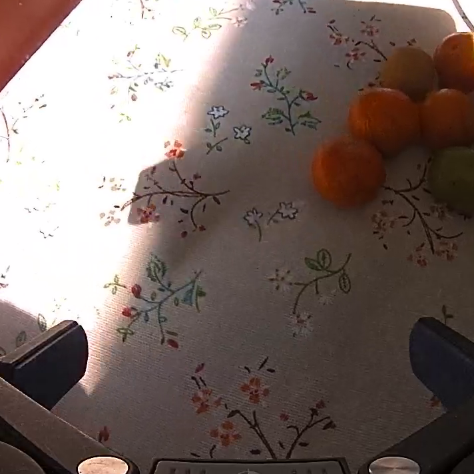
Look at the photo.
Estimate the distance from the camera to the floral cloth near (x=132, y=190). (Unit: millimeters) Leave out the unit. 230
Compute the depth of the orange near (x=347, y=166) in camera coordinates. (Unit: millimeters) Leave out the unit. 203
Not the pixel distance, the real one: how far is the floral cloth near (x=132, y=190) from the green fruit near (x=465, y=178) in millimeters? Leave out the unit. 151
